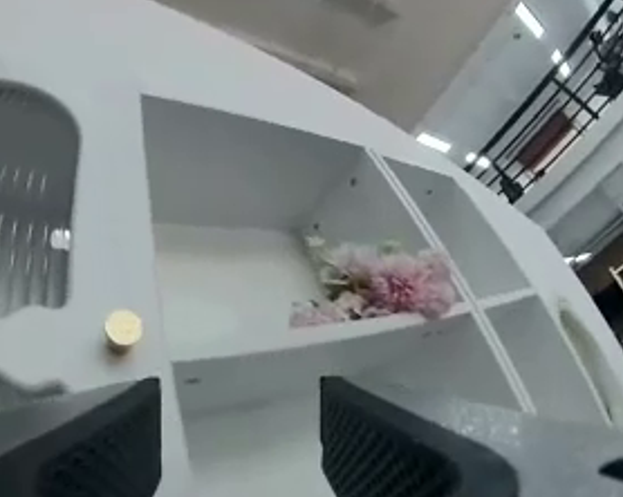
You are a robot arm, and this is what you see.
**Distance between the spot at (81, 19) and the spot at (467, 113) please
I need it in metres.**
6.290 metres.

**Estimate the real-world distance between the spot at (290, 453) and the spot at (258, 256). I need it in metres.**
0.337 metres.

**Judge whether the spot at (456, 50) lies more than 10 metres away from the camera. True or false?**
False.

